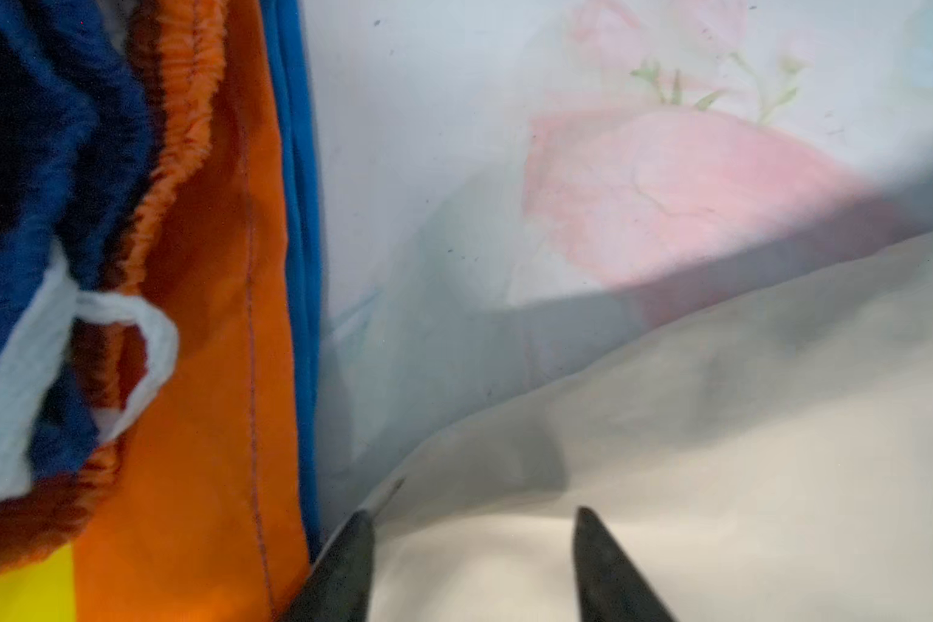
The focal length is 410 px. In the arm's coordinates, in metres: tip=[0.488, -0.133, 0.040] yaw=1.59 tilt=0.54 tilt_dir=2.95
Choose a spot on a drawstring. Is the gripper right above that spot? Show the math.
Drawstring: at (0, 476)
Spot straight below the gripper: (455, 479)
Offset right in the image ≈ -0.080 m
Offset up in the image ≈ 0.021 m
Image right, in the arm's axes = (cos(yaw), sin(yaw)) = (cos(1.59), sin(1.59)) = (-0.019, 1.000)
Image up, in the arm's axes = (-sin(yaw), cos(yaw)) = (-1.000, -0.019)
Move = offset right × image right + offset up × image up = -0.080 × (-0.019, 1.000) + 0.021 × (-1.000, -0.019) = (-0.019, -0.080) m
Goal = tip + move = (0.488, -0.133) + (-0.019, -0.080) = (0.469, -0.213) m
Distance to move = √((-0.019)² + (-0.080)²) = 0.082 m
Lined up (within 0.02 m)? 0.082 ≥ 0.02, so no
